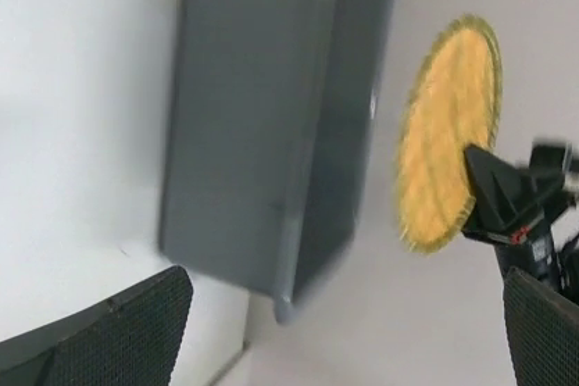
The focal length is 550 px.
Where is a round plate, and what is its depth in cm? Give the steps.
Pixel: (453, 110)
Endpoints: (424, 252), (471, 15)
Apparent size = √((471 − 424)² + (252 − 15)²) = 242 px
Real size ≈ 18.6 cm
Distance from the camera = focal length × real size ÷ apparent size = 550 × 18.6 ÷ 242 = 42.3 cm
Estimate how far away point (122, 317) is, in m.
0.11
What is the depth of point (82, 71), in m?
0.39
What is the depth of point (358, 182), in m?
0.82
